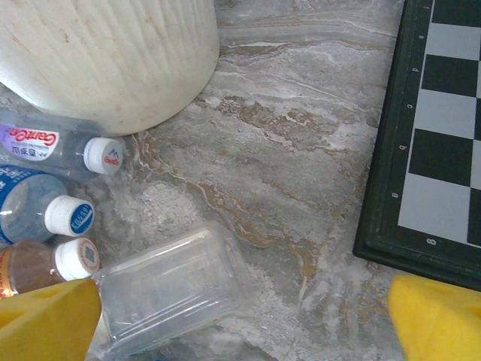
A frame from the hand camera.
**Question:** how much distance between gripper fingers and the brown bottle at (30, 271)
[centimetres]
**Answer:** Roughly 18.4 centimetres.

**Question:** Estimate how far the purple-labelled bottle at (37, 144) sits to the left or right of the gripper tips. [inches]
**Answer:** 6.7 inches to the left.

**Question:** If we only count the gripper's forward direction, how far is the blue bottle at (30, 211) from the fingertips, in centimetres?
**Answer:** Roughly 12.3 centimetres.

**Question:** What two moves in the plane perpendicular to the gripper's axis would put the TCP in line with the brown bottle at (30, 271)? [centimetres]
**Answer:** 14.7 centimetres to the left, 7.1 centimetres down.

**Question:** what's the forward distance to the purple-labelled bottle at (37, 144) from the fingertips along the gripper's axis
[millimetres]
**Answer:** Roughly 164 millimetres.

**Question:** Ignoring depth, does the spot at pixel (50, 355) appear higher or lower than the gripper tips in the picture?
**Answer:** Lower.

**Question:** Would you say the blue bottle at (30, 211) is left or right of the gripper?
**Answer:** Left.

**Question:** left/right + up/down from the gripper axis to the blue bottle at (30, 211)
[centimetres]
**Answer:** 16.3 centimetres to the left, 4.5 centimetres down.

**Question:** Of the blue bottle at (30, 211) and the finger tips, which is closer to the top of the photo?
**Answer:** The blue bottle at (30, 211).

